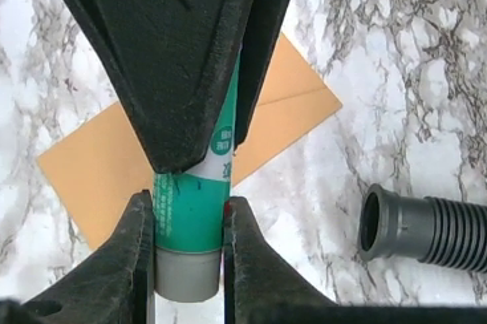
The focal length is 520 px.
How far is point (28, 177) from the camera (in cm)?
41.2
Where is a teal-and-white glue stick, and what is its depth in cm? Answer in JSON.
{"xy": [191, 197], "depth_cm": 12.1}
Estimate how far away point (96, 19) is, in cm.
11.1
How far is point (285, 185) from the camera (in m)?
0.40
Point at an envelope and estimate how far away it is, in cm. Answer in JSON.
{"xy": [97, 166], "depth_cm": 40.8}
